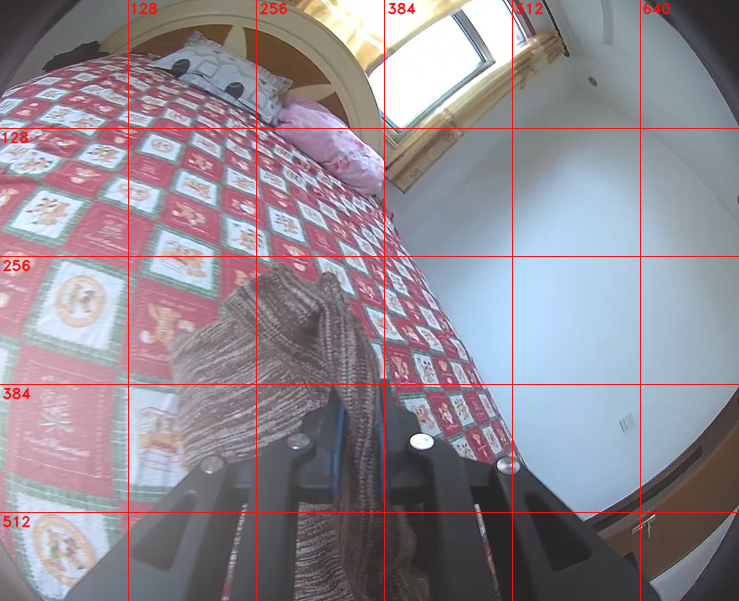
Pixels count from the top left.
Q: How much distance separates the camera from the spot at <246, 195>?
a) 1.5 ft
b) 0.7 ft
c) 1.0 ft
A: a) 1.5 ft
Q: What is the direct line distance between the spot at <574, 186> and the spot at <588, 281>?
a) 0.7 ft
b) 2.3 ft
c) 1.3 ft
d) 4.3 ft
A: b) 2.3 ft
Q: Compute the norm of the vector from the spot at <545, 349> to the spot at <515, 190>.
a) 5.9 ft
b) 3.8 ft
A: b) 3.8 ft
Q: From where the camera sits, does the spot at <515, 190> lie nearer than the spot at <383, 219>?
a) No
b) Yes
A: a) No
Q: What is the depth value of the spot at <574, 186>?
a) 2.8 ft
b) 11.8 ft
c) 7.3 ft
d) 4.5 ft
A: d) 4.5 ft
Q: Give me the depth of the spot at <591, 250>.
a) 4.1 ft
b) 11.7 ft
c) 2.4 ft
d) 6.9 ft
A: a) 4.1 ft
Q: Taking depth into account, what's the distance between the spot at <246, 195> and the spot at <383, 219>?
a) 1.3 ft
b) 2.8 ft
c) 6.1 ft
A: b) 2.8 ft
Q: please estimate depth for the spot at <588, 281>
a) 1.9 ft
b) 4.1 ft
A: b) 4.1 ft
